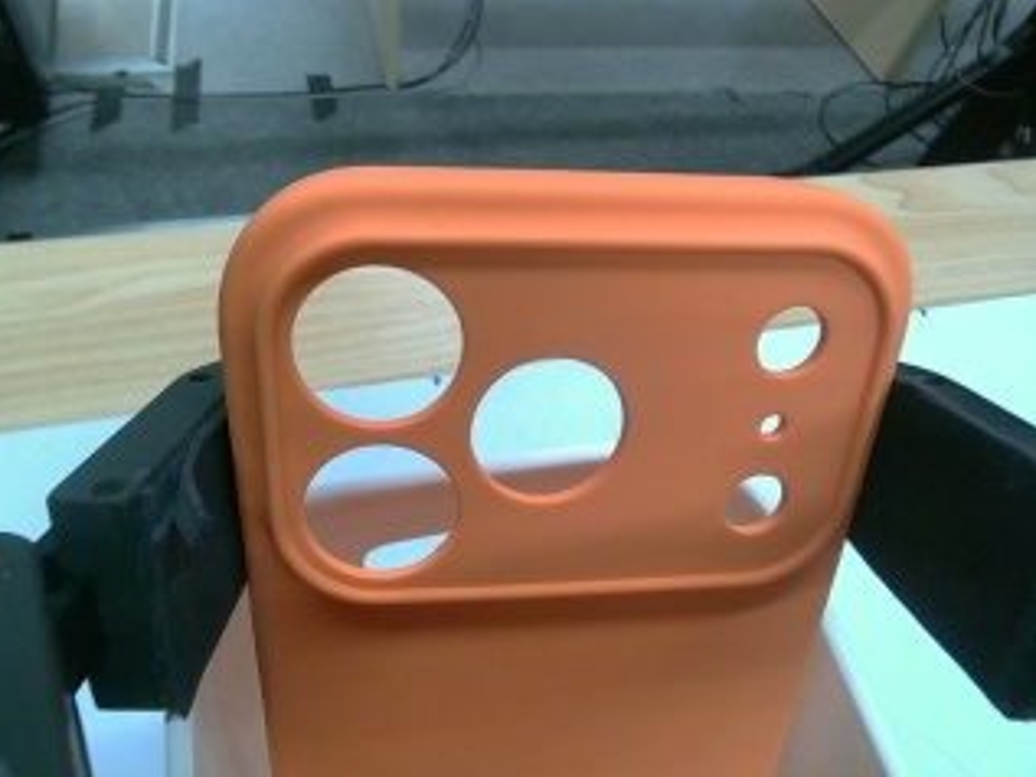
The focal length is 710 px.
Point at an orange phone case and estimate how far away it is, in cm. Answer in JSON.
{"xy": [586, 648], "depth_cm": 8.9}
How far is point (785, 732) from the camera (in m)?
0.098
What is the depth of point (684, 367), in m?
0.076
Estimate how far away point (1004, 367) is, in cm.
27.6
